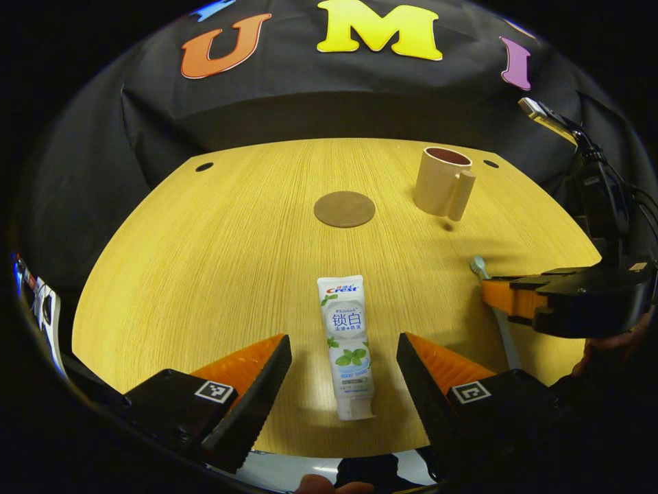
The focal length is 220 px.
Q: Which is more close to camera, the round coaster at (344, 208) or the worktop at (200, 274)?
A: the worktop
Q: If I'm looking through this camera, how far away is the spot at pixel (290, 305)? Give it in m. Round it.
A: 0.20 m
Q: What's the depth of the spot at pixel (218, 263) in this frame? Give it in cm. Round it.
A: 24 cm
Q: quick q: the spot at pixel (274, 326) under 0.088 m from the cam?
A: no
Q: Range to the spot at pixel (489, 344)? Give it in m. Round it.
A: 0.15 m
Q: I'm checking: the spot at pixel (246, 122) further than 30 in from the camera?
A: no
